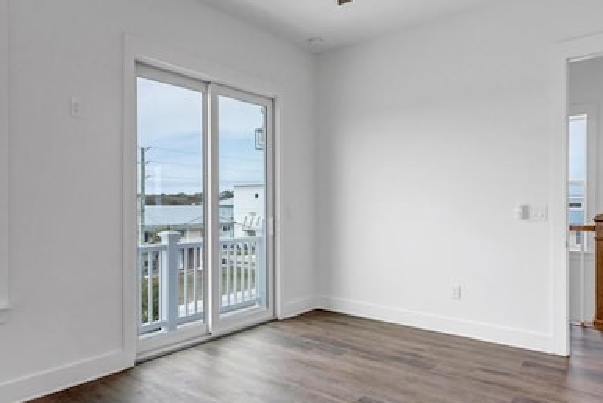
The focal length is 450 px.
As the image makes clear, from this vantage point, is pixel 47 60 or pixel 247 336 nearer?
pixel 47 60

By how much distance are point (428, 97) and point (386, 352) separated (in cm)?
242

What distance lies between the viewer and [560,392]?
309 centimetres

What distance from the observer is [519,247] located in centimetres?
406

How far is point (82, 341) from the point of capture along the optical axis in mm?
2880

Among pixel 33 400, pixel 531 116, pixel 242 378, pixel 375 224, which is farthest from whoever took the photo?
pixel 375 224

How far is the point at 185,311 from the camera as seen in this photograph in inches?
154

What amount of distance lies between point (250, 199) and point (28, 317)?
2.38 meters

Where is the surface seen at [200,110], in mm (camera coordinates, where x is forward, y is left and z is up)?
(3948, 916, 813)

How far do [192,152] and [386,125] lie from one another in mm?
2064

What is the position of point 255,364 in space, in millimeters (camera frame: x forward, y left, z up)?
(3346, 363, -1231)

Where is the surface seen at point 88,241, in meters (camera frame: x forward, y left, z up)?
(2.93, 1.47, -0.27)

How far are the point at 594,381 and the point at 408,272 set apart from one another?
170 centimetres

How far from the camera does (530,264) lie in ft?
13.1

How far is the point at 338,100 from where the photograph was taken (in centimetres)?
512

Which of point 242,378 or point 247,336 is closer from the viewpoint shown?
point 242,378

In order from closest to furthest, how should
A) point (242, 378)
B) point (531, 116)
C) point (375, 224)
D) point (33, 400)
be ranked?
point (33, 400)
point (242, 378)
point (531, 116)
point (375, 224)

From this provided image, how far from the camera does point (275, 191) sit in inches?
186

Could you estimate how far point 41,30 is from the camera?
2.69m

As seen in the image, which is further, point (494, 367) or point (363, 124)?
point (363, 124)

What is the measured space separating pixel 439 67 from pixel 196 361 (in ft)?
11.3

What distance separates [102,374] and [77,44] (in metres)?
2.27

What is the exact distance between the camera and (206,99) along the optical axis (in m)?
4.00
